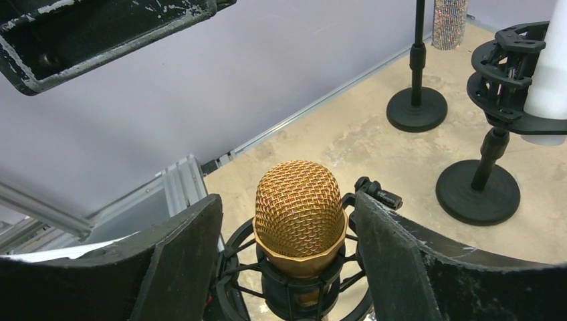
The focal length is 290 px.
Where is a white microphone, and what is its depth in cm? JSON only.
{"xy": [546, 100], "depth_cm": 18.9}
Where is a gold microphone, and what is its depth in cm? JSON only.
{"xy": [300, 223], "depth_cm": 13.0}
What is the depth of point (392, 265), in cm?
10.3
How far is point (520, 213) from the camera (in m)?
0.410
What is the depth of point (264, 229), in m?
0.139
